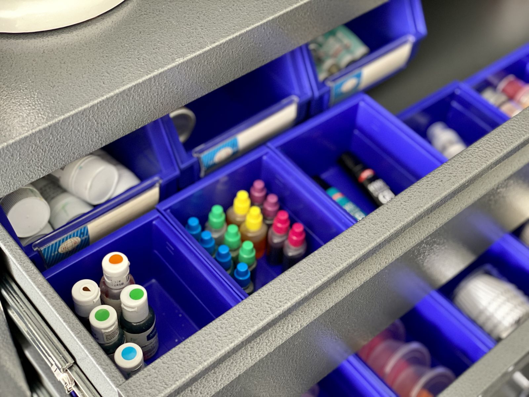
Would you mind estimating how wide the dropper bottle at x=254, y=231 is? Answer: ~2.6 centimeters
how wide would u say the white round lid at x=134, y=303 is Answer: ~2.2 centimeters
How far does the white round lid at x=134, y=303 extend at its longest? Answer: ~3.1 centimeters
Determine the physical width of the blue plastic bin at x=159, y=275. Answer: ~12.3 centimeters
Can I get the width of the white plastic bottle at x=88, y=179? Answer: ~4.2 centimeters
